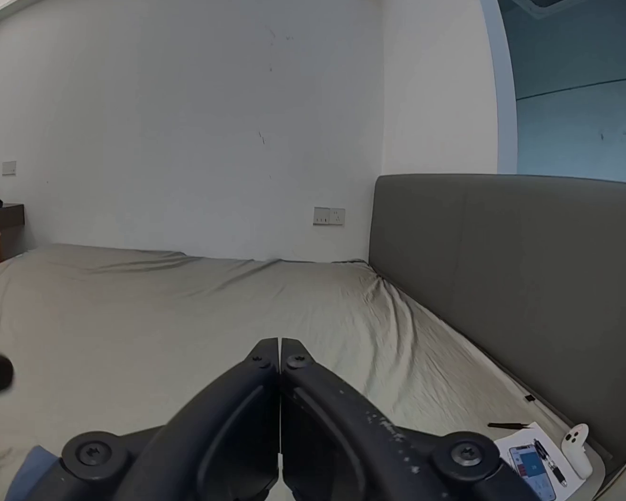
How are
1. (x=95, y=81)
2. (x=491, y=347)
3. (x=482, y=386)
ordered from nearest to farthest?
(x=482, y=386) < (x=491, y=347) < (x=95, y=81)

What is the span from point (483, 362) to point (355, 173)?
112.5 cm

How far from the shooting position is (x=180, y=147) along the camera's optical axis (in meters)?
1.210

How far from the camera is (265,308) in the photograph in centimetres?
89.0

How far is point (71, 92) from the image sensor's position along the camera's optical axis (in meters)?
0.949

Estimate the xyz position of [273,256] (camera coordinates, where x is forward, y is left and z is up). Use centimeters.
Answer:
(145.5, 21.5, -3.6)

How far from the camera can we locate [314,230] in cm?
146.7

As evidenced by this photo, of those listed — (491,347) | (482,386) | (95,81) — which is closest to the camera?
(482,386)

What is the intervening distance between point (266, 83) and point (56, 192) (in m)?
1.426

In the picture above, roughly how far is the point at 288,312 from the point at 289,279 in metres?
0.320

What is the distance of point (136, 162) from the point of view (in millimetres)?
1173

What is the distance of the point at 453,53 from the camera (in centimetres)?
76.6

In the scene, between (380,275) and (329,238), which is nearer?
(380,275)

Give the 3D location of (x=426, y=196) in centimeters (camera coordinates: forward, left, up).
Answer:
(96.8, -44.0, 20.0)

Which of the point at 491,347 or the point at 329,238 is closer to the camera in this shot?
the point at 491,347

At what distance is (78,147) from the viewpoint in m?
1.057

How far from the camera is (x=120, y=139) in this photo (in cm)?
111.7

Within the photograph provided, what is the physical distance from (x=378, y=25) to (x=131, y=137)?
160.8cm

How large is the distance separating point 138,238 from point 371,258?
130.6 cm

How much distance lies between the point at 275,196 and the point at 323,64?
2.611 ft

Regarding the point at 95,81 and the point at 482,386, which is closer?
the point at 482,386

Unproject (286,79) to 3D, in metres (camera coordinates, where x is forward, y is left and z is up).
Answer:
(1.233, 0.126, 0.906)

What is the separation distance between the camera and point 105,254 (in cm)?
112.6
